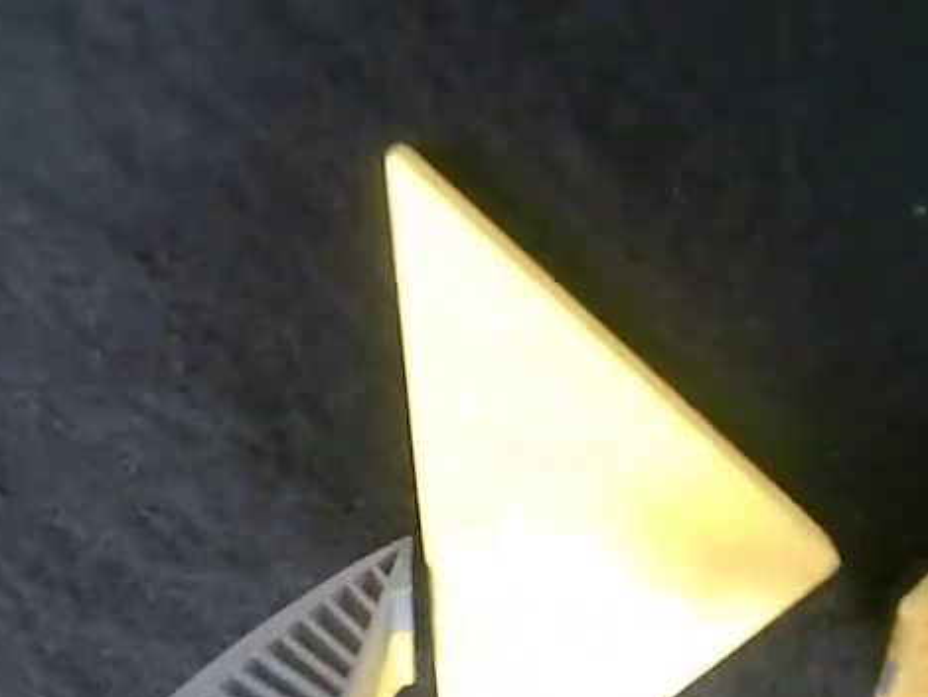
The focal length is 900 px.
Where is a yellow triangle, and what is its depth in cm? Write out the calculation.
Position in the image: (607, 543)
Endpoints: (420, 502), (754, 469)
Apparent size = √((754 - 420)² + (502 - 469)²) = 336 px
Actual size ≈ 4.0 cm
Distance from the camera = focal length · actual size / apparent size = 900 · 4.0 / 336 = 10.7 cm
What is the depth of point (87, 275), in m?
0.10
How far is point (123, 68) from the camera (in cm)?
9.3
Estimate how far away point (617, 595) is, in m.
0.11
